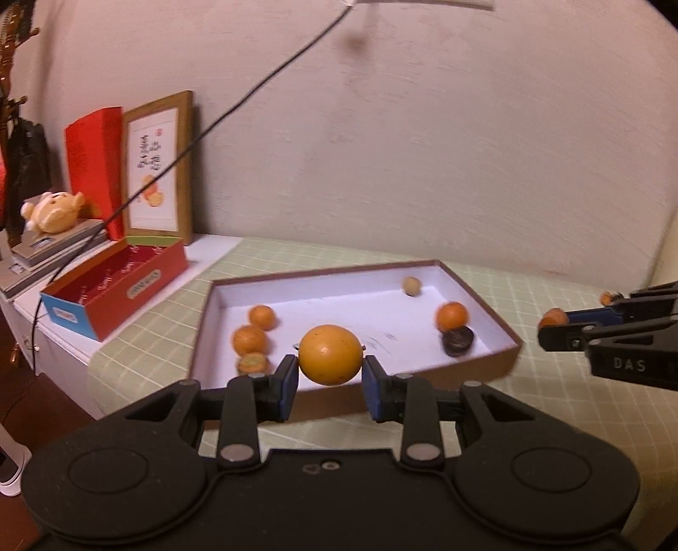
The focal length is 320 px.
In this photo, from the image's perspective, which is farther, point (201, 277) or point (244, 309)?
point (201, 277)

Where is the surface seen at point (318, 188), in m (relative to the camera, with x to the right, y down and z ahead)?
(-0.027, -0.191, 0.590)

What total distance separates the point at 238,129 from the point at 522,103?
0.549 m

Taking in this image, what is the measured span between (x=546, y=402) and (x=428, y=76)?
20.24 inches

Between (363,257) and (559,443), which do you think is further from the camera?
(363,257)

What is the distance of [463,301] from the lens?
15.44 inches

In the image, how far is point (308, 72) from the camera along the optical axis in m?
0.485

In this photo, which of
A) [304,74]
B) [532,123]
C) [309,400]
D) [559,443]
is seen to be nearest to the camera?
[559,443]

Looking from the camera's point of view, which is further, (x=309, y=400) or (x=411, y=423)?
(x=309, y=400)

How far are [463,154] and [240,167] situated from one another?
0.444m

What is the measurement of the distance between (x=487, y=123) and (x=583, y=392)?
1.435ft

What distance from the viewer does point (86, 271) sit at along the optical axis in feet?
1.503

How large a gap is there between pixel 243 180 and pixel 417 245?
0.386 meters

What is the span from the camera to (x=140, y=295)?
42.4 cm

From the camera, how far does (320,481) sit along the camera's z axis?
5.4 centimetres

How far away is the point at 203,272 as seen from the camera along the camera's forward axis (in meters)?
0.517

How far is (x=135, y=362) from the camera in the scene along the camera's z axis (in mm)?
321

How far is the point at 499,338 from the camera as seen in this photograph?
316mm

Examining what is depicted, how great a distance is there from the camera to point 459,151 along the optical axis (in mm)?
479

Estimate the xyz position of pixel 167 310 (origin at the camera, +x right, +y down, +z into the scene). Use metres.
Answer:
(-0.241, 0.032, 0.417)

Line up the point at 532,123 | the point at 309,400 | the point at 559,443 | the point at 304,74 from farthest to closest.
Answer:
the point at 304,74 > the point at 532,123 > the point at 309,400 > the point at 559,443

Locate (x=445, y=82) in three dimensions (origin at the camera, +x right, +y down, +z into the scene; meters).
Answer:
(0.192, -0.347, 0.427)

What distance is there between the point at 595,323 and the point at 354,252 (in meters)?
0.447
